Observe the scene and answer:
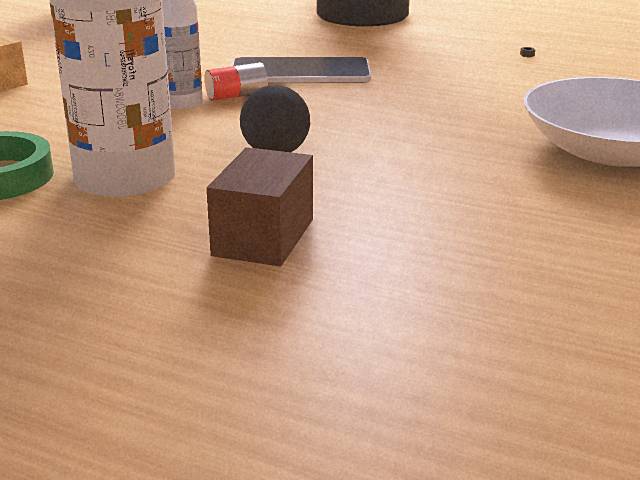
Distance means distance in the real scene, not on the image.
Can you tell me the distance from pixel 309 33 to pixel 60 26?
21.74 inches

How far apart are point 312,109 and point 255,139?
157 mm

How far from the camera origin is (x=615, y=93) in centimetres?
91.3

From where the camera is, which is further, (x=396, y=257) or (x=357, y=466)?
(x=396, y=257)

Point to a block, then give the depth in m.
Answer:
(260, 206), 0.643 m

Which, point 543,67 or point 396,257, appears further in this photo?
point 543,67

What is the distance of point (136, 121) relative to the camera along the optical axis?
0.742 meters

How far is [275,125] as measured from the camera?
804 millimetres

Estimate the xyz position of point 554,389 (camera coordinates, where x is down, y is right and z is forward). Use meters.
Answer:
(0.087, 0.137, 0.533)

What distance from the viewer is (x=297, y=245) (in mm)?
690

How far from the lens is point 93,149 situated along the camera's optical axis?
2.458ft

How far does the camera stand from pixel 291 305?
0.615m

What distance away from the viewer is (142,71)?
729 millimetres

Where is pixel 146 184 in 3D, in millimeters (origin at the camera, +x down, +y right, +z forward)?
(-47, -146, 771)

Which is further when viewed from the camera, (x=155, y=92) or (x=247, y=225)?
(x=155, y=92)

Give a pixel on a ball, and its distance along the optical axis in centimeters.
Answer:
[275,119], 80.3 centimeters

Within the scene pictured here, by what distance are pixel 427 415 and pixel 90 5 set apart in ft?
1.326

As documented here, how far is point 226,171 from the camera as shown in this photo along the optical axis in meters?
0.674

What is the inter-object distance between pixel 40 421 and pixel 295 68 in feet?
2.089
